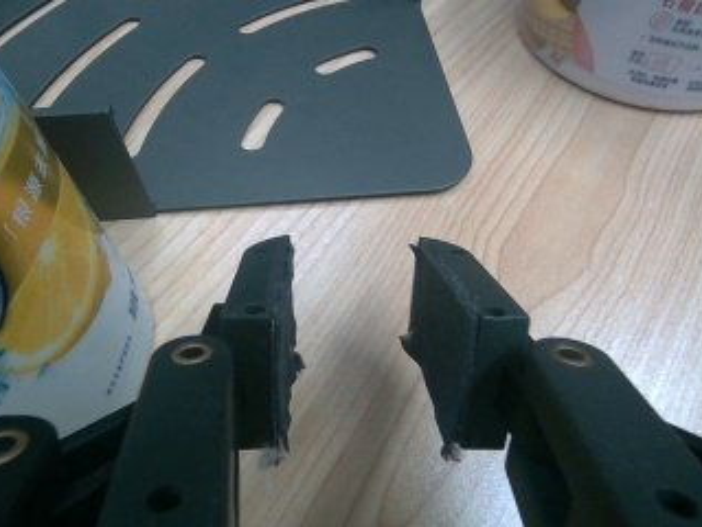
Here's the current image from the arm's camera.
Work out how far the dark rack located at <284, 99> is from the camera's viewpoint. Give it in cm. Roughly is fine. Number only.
17
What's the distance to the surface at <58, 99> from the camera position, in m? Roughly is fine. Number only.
0.16
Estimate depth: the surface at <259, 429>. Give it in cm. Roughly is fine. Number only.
7
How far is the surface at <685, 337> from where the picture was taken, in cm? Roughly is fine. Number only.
13
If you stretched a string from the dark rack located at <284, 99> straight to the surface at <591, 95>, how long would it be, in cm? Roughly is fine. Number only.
11
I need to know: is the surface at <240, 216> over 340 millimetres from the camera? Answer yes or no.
No.
